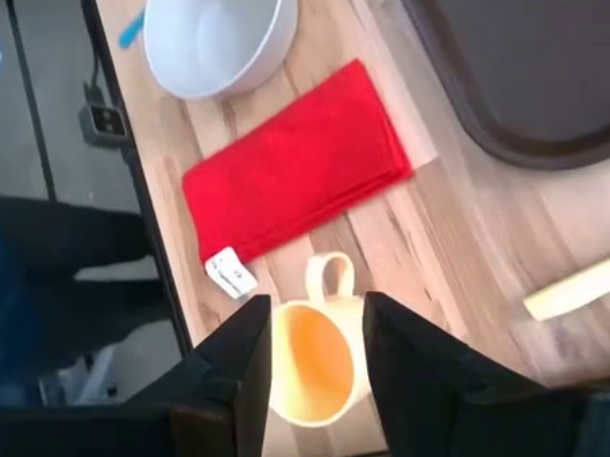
<question>Quick one: is the bowl at x=213, y=39 leftward of the tool tip? Return a boolean.</question>
<answer>true</answer>
<question>State whether the tray at x=563, y=73 appears left or right of the gripper.</question>
<answer>right</answer>
<question>What's the spacing between the jaw tips and the mug at x=313, y=356 in mm? A rough figure will do.</question>
<answer>223 mm</answer>
<question>How far forward along the gripper's axis does the tray at x=563, y=73 sit relative to the gripper's fingertips in mm? A rough figure will do.</question>
<answer>222 mm</answer>
